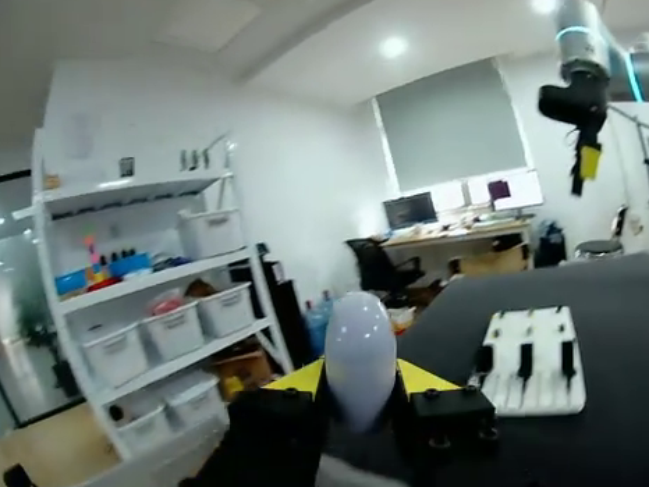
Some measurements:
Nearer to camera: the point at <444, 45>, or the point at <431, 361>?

The point at <431, 361>, it seems.

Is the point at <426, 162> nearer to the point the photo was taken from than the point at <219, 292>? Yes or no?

no

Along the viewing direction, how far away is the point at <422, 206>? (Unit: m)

About 2.96 m from the camera.

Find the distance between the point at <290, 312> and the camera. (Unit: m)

Maybe 1.96 m.

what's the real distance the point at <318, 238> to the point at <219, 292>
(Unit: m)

Best guess: 1.42 m.

